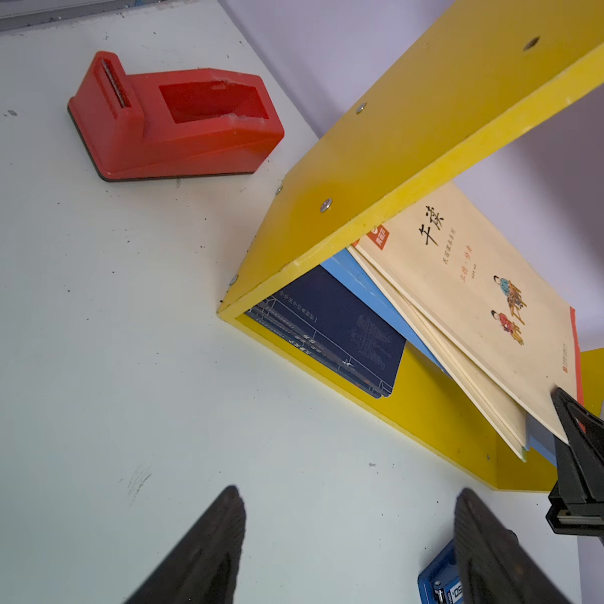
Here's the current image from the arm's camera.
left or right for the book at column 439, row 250 right
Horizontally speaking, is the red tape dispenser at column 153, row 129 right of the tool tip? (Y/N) N
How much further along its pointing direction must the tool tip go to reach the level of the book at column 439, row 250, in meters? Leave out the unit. 0.225
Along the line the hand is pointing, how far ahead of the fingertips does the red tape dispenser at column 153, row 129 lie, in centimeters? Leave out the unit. 22.2
